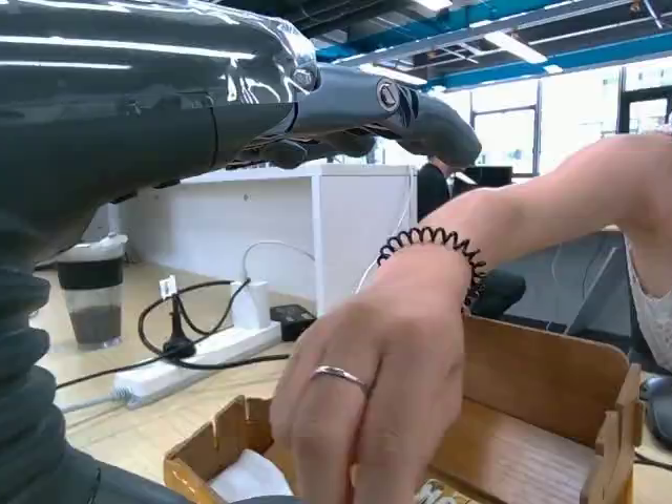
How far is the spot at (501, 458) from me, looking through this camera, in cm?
Approx. 24.0 cm.

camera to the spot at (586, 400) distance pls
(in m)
Approx. 0.234 m.

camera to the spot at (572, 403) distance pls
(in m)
Approx. 0.239 m.

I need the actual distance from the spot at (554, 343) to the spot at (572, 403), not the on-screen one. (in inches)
Approx. 1.3 in.

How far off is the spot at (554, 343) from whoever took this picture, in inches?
Approx. 9.6 in.

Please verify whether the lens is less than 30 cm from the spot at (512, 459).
Yes.

